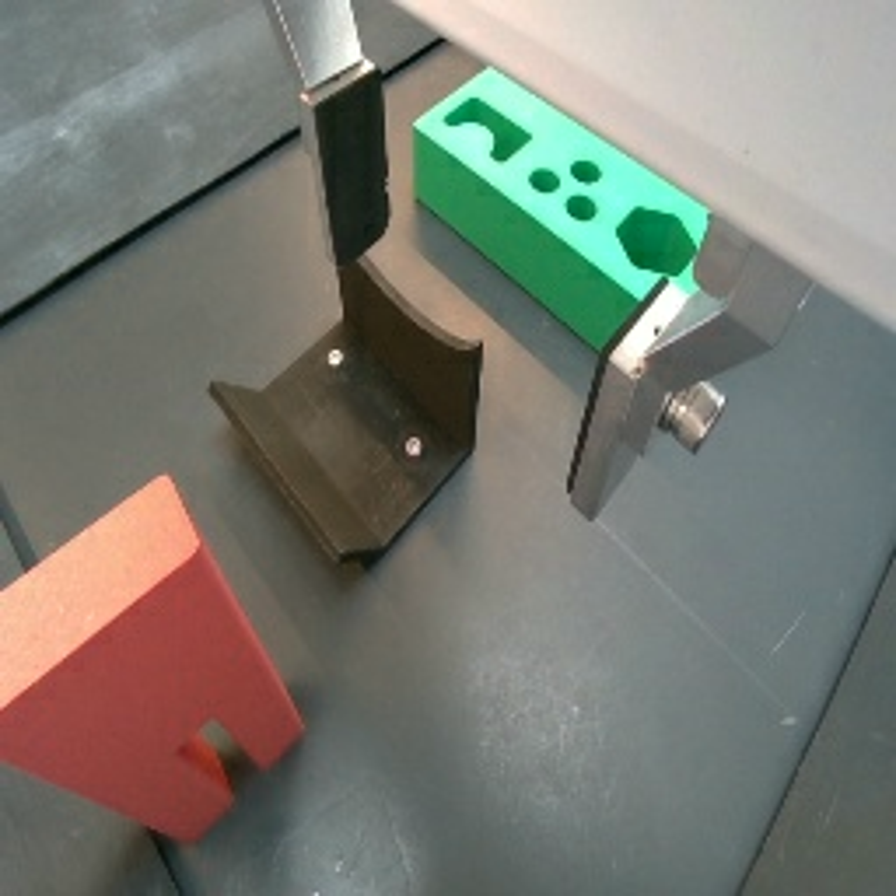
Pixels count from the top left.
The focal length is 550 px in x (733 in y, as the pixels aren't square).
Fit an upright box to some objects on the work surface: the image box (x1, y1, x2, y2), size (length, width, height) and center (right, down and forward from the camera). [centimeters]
black plastic bracket: [210, 259, 483, 564], [11.8, 10.5, 5.9], [-6.1, -1.7, 32.0] cm

